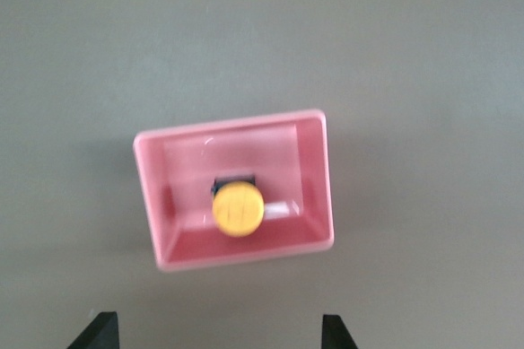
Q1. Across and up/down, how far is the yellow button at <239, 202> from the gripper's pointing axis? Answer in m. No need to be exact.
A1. 0.01 right and 0.04 up

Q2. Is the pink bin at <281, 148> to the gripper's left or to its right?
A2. right

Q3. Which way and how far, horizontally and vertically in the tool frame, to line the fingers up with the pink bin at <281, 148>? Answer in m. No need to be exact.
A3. 0.05 right and 0.09 up

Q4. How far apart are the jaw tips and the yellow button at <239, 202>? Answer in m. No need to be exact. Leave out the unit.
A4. 0.11

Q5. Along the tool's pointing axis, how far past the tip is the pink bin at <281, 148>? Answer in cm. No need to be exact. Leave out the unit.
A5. 18

